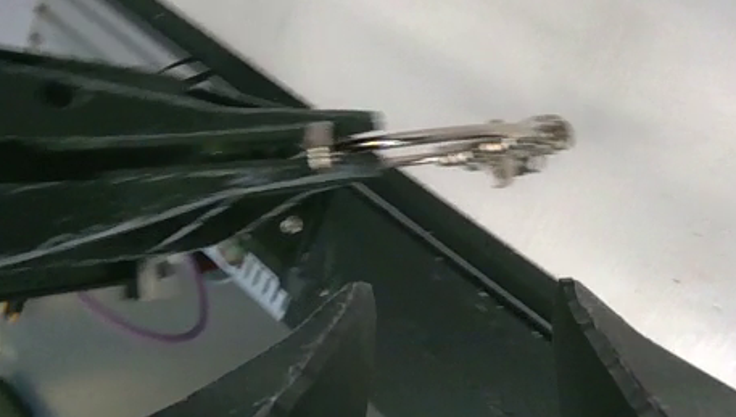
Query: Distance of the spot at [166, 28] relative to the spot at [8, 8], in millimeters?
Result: 201 millimeters.
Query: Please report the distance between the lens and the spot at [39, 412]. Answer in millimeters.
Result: 806 millimeters.
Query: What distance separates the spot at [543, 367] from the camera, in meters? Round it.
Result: 0.43 meters.
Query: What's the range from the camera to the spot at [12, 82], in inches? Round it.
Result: 7 inches.
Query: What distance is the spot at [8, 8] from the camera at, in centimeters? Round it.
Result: 72 centimeters.
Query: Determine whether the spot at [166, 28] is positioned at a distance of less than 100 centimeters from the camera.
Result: Yes.
